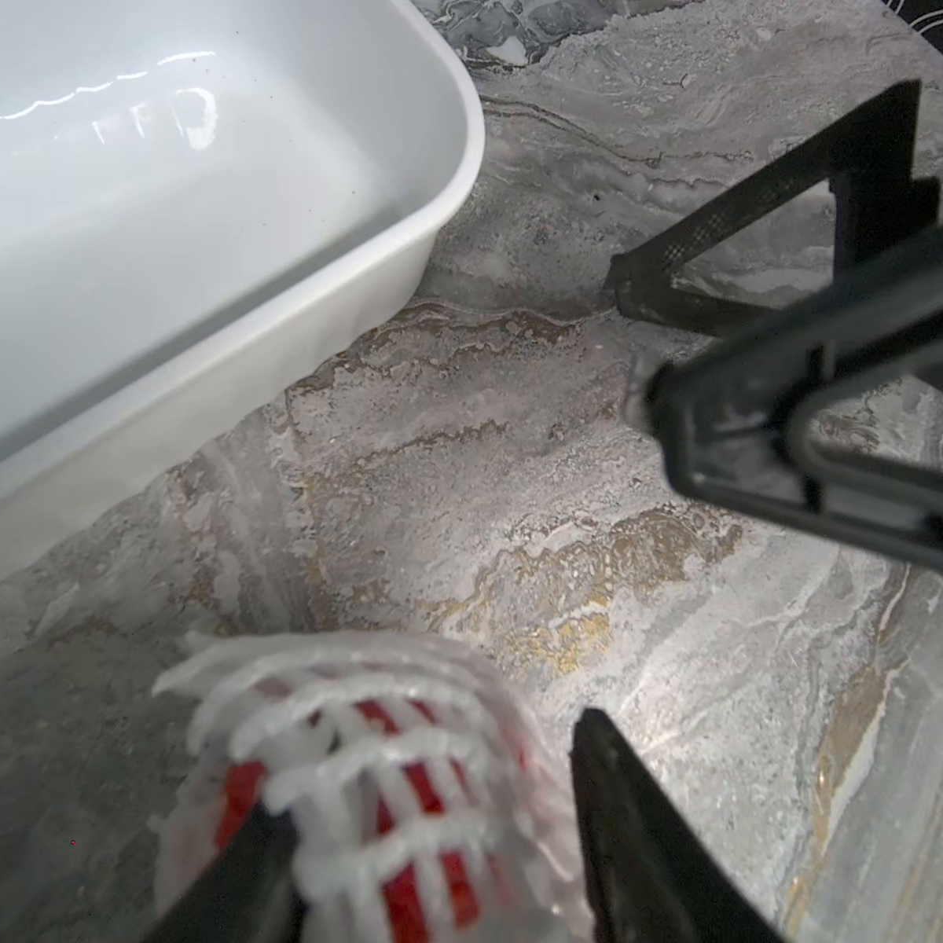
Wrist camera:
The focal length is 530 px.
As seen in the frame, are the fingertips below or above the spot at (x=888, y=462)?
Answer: Below
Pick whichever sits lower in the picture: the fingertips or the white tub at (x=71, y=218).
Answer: The fingertips
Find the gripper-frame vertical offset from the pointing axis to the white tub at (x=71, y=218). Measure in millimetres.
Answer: Up: 72 mm
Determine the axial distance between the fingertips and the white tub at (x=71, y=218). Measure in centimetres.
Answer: 13.4 cm
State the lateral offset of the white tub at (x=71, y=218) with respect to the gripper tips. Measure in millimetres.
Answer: Left: 137 mm
